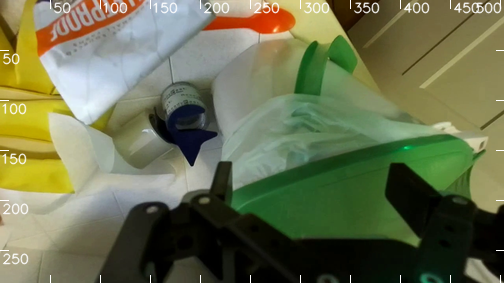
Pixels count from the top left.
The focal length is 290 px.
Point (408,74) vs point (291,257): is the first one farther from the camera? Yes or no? Yes
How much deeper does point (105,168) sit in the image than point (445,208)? 7.3 in
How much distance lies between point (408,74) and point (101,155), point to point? 46.3 in
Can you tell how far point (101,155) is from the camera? 11.6 in
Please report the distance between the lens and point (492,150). 34.3 in
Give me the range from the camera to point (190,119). 13.3 in
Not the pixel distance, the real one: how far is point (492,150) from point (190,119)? 37.7 in
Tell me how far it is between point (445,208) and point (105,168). 11.5 in
